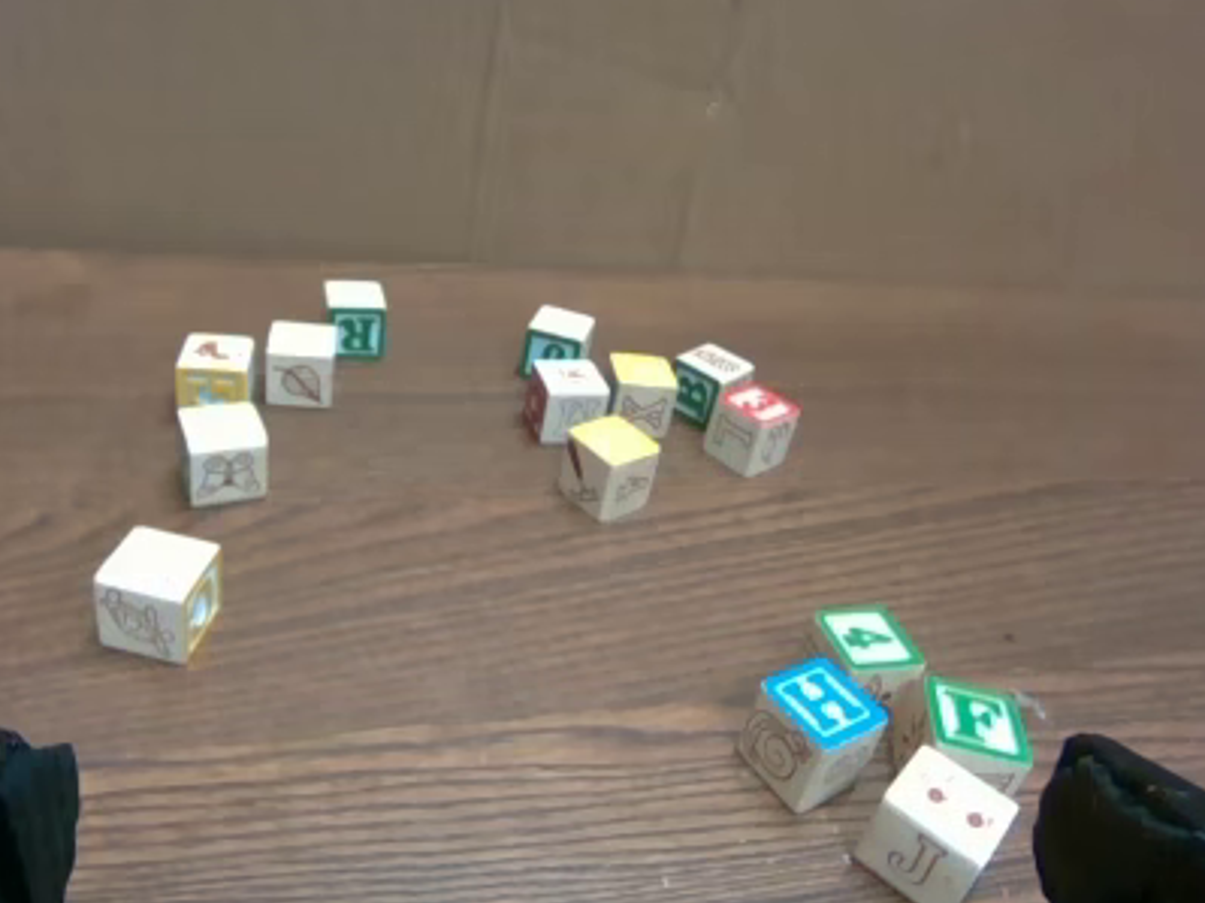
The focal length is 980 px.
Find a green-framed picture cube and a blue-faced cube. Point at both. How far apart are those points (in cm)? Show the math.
Green-framed picture cube: pixel (354, 300), depth ≈ 49.6 cm
Blue-faced cube: pixel (810, 729), depth ≈ 29.7 cm
Offset across the image ≈ 23.3 cm
Depth offset = 49.6 − 29.7 = 19.9 cm
Straight-line distance = √(offset across the image² + depth offset²) = √(23.3² + 19.9²) = 30.6 cm
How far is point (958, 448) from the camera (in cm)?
52.1
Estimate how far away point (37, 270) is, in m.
0.543
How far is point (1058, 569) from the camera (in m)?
0.439
